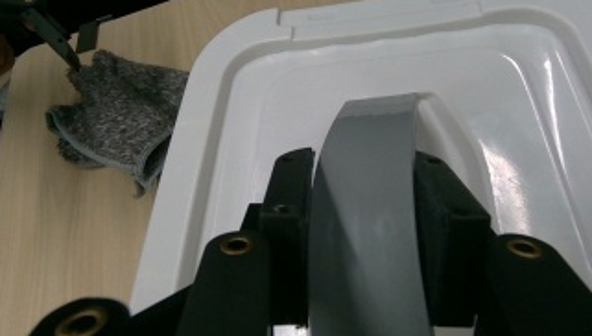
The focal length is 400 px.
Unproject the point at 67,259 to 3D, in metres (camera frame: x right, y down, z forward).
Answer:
(-0.170, 0.068, 0.310)

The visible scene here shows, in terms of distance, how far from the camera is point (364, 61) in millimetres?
168

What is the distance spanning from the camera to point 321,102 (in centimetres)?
16.4

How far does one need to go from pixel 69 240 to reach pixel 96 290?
0.172 feet

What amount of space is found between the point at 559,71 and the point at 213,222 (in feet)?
0.442

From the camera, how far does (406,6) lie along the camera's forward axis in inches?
6.68

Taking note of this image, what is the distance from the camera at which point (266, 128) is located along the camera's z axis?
16.3cm

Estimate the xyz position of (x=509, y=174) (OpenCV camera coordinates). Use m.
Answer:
(0.067, 0.002, 0.123)

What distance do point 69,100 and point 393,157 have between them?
39.8 centimetres

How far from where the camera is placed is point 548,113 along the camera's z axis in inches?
5.17

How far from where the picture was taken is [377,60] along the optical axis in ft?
0.546

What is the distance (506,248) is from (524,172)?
0.066m

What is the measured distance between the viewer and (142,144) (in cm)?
26.8

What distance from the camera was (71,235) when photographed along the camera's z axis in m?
0.320

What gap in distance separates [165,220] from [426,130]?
92 mm

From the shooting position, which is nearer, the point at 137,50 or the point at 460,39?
the point at 460,39

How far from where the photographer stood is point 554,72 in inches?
5.47

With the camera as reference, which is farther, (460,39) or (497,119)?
(460,39)

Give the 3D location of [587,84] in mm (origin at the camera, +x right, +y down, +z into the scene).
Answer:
(97, -28, 126)

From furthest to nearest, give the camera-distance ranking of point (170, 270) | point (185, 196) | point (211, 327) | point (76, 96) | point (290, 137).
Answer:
point (76, 96)
point (290, 137)
point (185, 196)
point (170, 270)
point (211, 327)

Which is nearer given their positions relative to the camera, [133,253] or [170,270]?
[170,270]

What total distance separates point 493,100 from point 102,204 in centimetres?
29.7

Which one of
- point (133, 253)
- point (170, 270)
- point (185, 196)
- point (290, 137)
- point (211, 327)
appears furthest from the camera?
point (133, 253)
